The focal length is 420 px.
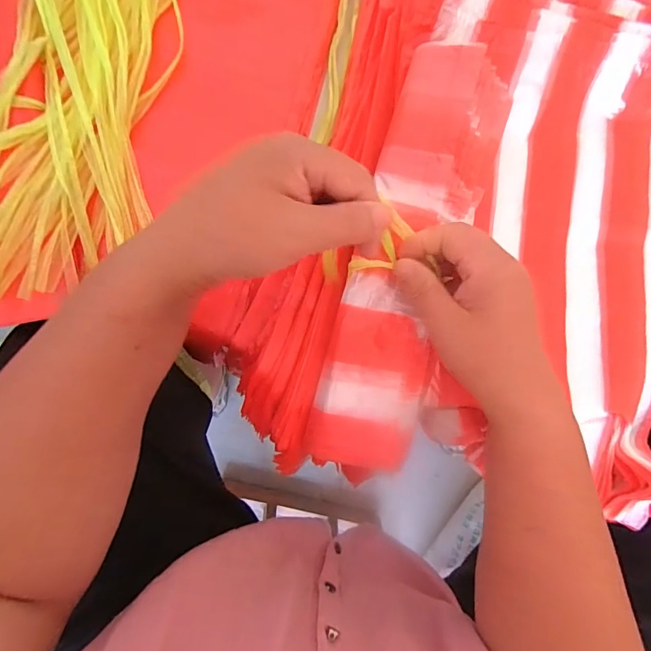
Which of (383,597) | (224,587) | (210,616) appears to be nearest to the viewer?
(210,616)

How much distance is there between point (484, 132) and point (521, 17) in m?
0.113

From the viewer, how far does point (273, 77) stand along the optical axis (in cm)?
38.4

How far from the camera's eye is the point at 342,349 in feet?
1.017

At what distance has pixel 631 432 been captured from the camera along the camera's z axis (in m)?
0.381

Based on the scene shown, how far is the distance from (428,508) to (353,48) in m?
0.761

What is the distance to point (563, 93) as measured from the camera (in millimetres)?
357

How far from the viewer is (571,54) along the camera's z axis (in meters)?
0.346

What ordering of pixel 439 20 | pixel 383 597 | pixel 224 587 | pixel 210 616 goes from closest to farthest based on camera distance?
pixel 210 616 < pixel 224 587 < pixel 439 20 < pixel 383 597

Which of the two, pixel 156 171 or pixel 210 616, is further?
pixel 156 171

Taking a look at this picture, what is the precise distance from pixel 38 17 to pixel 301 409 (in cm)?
37.1

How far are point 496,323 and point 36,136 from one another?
36.3 cm

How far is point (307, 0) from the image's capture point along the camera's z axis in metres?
0.388

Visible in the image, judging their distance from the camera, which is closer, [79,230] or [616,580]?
[616,580]

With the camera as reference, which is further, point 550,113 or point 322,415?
point 550,113

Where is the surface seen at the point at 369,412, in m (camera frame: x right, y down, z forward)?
(0.033, 0.065, 0.309)

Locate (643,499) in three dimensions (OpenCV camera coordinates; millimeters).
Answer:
(276, 151, 361)

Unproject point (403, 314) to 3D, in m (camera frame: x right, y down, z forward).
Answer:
(0.058, -0.008, 0.312)

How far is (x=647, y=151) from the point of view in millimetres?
383

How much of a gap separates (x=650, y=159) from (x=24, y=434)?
0.531 meters

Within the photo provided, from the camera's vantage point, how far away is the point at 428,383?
33.2 cm

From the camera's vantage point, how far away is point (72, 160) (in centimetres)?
32.5

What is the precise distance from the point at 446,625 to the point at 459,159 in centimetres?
35.9
